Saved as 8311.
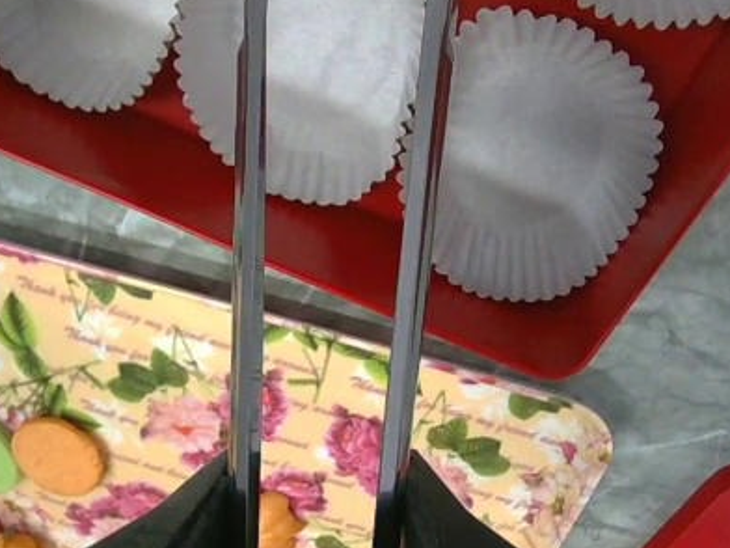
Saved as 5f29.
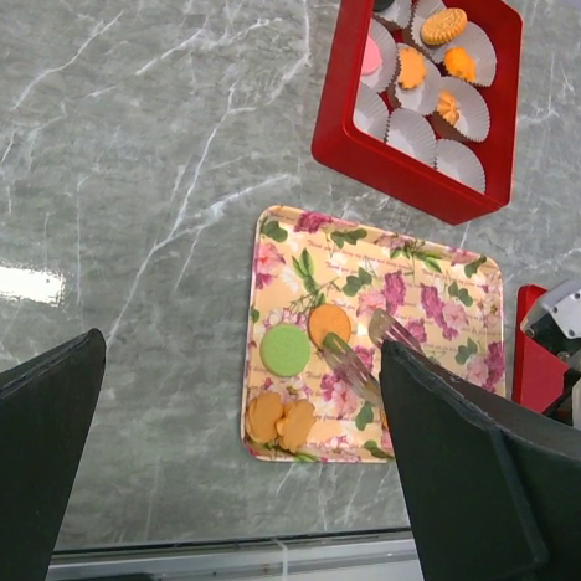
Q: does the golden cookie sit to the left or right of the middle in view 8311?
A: left
